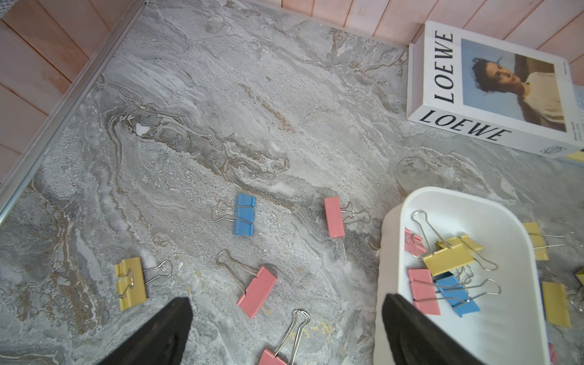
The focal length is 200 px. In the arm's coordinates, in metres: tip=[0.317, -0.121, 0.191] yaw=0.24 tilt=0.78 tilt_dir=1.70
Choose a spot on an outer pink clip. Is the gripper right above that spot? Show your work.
Outer pink clip: pixel (260, 286)
Where the gripper would land: (272, 274)
Error right in the picture ≈ -0.015 m
Error up in the picture ≈ -0.014 m
Picture right, in the arm's axes = (cos(yaw), sin(yaw)) = (cos(0.24), sin(0.24)) = (0.971, 0.238)
Picture up, in the arm's axes = (-sin(yaw), cos(yaw)) = (-0.238, 0.971)
Move = error right * picture right + error up * picture up = -0.015 * (0.971, 0.238) + (-0.014) * (-0.238, 0.971) = (-0.011, -0.017) m
Goal = tip + move = (0.317, -0.121) + (-0.011, -0.017) = (0.306, -0.138) m
Length of the move = sqrt((-0.011)^2 + (-0.017)^2) = 0.02025 m
Lined up (within 0.02 m)? 0.02025 >= 0.02, so no
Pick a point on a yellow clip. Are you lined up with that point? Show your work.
Yellow clip: pixel (130, 285)
Where the gripper would land: (272, 274)
Error right in the picture ≈ -0.158 m
Error up in the picture ≈ -0.009 m
Picture right, in the arm's axes = (cos(yaw), sin(yaw)) = (cos(0.24), sin(0.24)) = (0.971, 0.238)
Picture up, in the arm's axes = (-sin(yaw), cos(yaw)) = (-0.238, 0.971)
Move = error right * picture right + error up * picture up = -0.158 * (0.971, 0.238) + (-0.009) * (-0.238, 0.971) = (-0.151, -0.046) m
Goal = tip + move = (0.317, -0.121) + (-0.151, -0.046) = (0.166, -0.167) m
Length of the move = sqrt((-0.151)^2 + (-0.046)^2) = 0.158 m
Lined up (within 0.02 m)? 0.158 >= 0.02, so no
